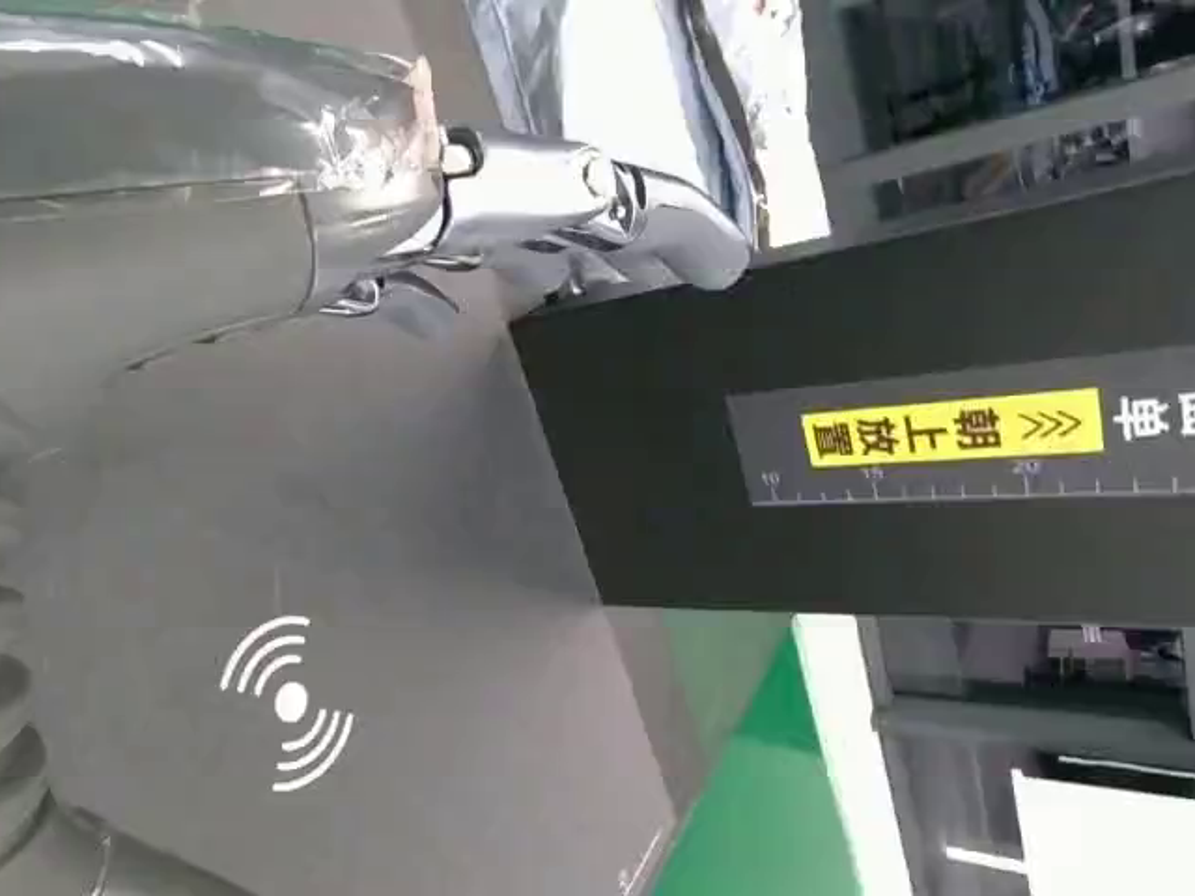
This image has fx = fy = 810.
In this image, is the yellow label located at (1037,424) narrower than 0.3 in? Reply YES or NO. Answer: NO
